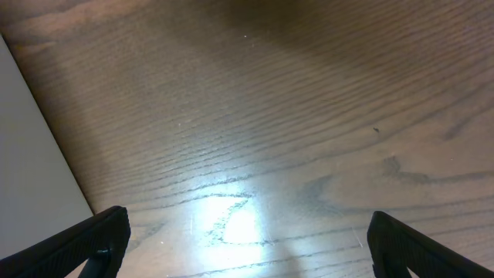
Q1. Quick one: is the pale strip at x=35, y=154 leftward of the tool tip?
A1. Yes

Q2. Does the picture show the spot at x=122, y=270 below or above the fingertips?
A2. Below

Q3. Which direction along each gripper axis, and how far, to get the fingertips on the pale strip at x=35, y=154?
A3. Left 17.1 centimetres / down 2.5 centimetres / forward 10.4 centimetres

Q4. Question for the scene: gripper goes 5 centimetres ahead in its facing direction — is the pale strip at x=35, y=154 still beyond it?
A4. Yes

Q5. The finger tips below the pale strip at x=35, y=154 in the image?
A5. Yes

